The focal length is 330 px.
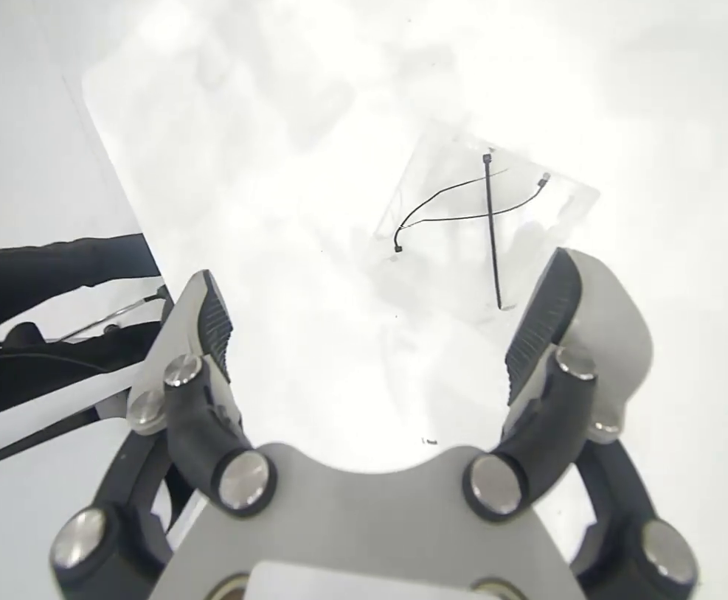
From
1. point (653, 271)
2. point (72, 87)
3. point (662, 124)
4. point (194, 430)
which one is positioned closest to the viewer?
point (194, 430)

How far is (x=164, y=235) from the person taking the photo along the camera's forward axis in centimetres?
33.5

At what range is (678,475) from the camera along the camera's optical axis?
0.20 meters

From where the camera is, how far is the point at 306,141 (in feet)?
0.79

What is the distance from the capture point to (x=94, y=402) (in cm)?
40.4

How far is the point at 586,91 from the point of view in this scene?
0.16 meters

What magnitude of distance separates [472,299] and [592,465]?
152 millimetres

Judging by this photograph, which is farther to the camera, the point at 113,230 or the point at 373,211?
the point at 113,230

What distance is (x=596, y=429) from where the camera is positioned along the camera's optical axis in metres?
0.07

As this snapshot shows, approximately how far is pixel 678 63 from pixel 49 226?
2.36 m

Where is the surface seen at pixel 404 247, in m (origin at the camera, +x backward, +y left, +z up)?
(-0.231, -0.029, 0.040)

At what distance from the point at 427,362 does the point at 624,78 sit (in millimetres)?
208

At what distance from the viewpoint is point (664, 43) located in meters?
0.14

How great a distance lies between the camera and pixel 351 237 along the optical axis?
247 millimetres

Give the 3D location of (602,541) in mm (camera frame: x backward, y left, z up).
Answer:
(-69, -45, -44)

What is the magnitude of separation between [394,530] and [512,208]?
18.7 cm

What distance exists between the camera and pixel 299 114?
235 mm

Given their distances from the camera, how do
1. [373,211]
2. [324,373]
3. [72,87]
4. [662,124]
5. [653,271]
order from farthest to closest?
[72,87]
[324,373]
[373,211]
[653,271]
[662,124]

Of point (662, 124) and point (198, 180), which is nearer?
point (662, 124)

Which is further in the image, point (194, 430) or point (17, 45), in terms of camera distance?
point (17, 45)

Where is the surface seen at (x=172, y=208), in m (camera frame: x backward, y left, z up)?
(-0.320, 0.190, 0.093)

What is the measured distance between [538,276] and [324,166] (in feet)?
0.55

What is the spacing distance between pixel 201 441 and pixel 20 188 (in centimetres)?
250.1
